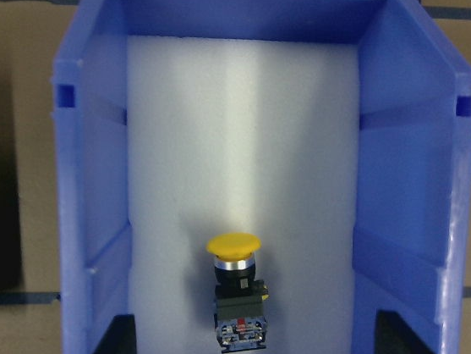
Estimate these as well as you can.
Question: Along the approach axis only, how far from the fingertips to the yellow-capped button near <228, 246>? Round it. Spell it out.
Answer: twelve centimetres

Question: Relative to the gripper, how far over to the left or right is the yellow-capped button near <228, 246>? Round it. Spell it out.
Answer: left: one centimetre

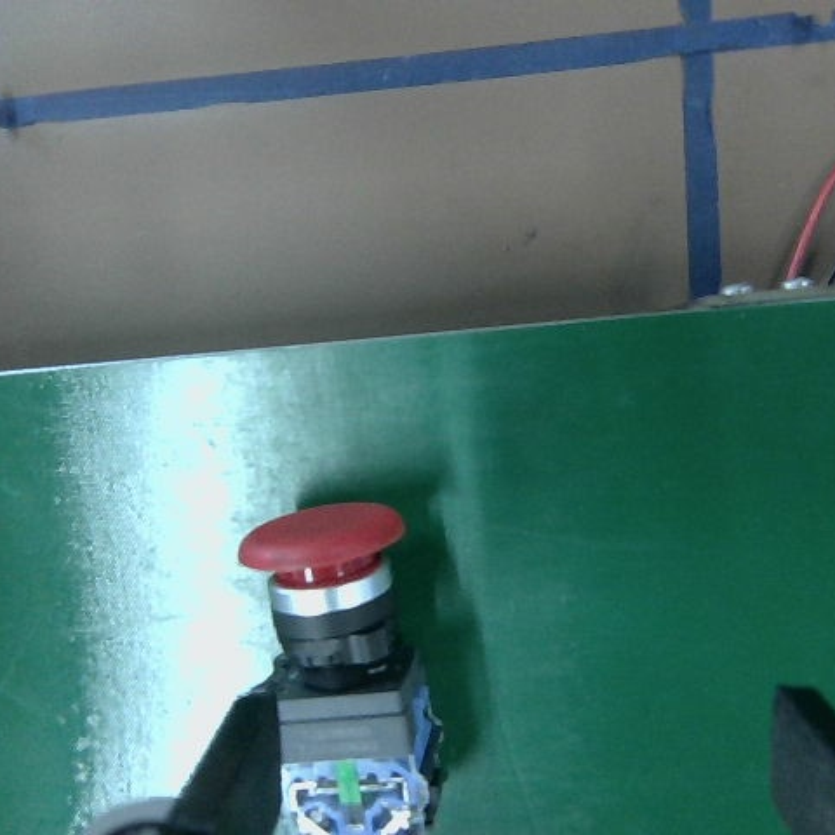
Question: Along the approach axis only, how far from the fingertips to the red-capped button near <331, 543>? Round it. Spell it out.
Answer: three centimetres

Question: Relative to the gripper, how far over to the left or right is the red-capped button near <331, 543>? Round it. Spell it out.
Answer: left: four centimetres

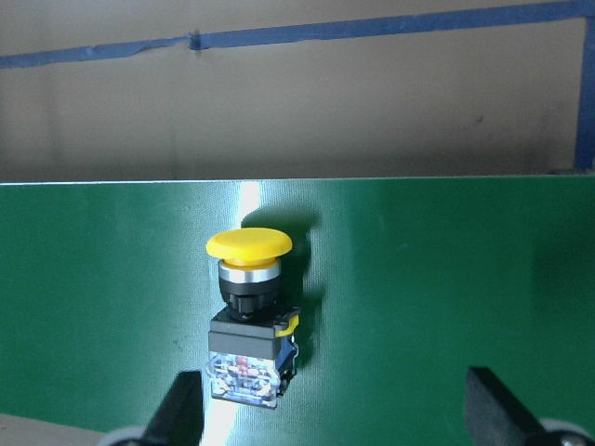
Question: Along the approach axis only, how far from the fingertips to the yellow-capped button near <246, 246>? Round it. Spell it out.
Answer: four centimetres

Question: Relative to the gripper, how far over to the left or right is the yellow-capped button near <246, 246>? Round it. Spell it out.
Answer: left: four centimetres

